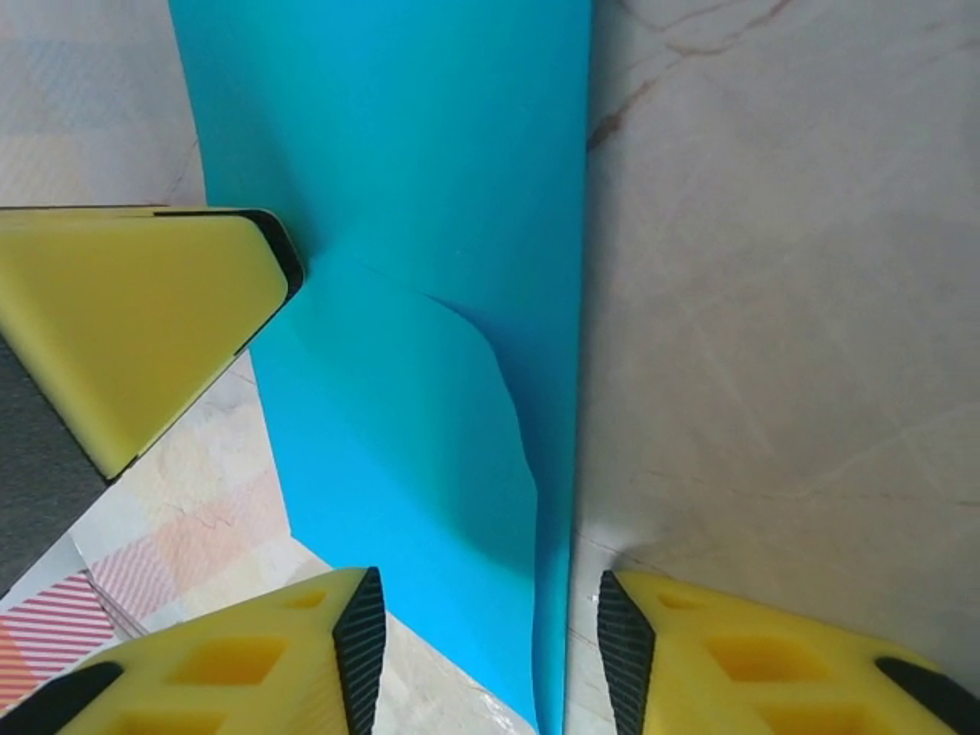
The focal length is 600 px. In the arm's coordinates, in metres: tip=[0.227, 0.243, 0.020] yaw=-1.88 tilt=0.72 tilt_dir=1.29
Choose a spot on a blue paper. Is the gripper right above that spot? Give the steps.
Blue paper: pixel (409, 130)
Spot straight below the gripper: (534, 558)
Error right in the image ≈ -0.022 m
Error up in the image ≈ 0.065 m
Image right, in the arm's axes = (cos(yaw), sin(yaw)) = (cos(-1.88), sin(-1.88)) = (-0.304, -0.953)
Image up, in the arm's axes = (-sin(yaw), cos(yaw)) = (0.953, -0.304)
Move = error right * image right + error up * image up = -0.022 * (-0.304, -0.953) + 0.065 * (0.953, -0.304) = (0.069, 0.001) m
Target = tip + move = (0.227, 0.243) + (0.069, 0.001) = (0.296, 0.244) m
Distance to move = sqrt(0.069^2 + 0.001^2) = 0.069 m
Lined up (within 0.02 m)? 0.069 >= 0.02, so no
